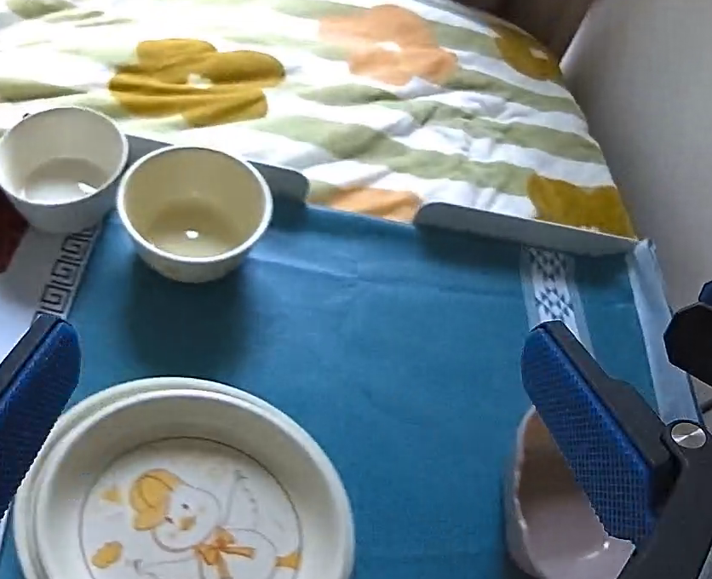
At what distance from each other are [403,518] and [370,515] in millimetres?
24

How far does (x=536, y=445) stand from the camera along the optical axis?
1.213 ft

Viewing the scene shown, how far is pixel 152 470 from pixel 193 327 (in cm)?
12.1

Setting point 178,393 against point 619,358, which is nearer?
point 178,393

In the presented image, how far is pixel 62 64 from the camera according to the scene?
712 millimetres

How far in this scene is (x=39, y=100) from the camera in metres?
0.67

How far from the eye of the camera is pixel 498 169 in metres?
0.89

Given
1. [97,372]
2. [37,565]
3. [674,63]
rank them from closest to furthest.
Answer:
[37,565] → [97,372] → [674,63]

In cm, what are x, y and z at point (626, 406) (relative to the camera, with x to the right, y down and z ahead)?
(5.2, 2.5, 9.1)

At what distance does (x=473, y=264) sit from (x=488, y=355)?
0.10 metres

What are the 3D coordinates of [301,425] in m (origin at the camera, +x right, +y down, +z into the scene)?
(-0.036, 0.098, 0.368)

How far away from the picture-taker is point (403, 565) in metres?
0.33

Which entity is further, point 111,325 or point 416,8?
point 416,8

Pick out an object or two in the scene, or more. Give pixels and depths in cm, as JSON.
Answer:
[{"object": "blue-clothed table", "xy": [387, 333], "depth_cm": 43.1}, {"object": "cream bowl", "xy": [194, 213], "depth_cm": 41.8}, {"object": "white bowl", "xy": [60, 178], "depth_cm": 40.2}, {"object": "flowered quilt", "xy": [219, 61], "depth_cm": 82.0}]

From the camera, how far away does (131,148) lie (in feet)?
1.39

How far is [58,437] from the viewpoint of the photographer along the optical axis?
270 mm

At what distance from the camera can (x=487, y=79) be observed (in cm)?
102.4

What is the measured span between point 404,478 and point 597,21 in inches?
53.35
